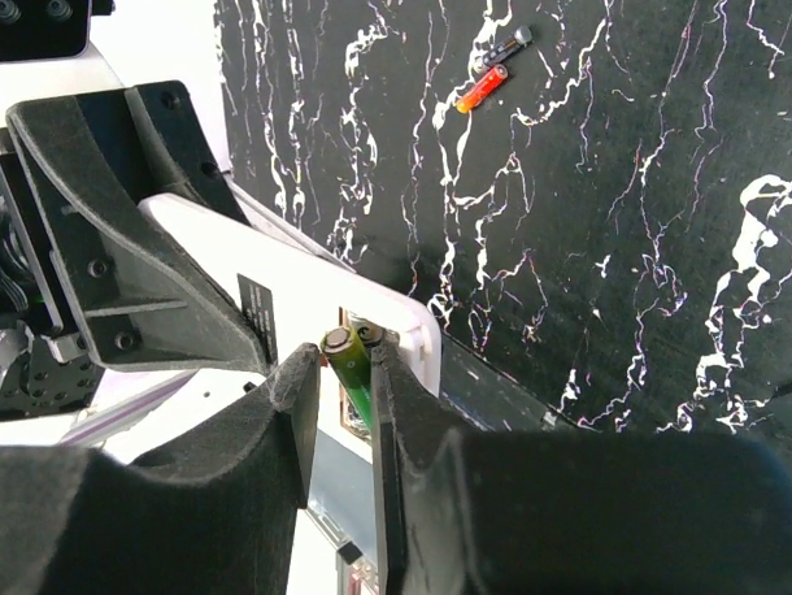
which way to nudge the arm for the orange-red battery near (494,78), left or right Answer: right
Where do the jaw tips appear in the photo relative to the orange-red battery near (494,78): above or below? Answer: below
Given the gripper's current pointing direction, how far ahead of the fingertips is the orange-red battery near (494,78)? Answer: 247 mm
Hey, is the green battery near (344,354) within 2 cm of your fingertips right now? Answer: yes
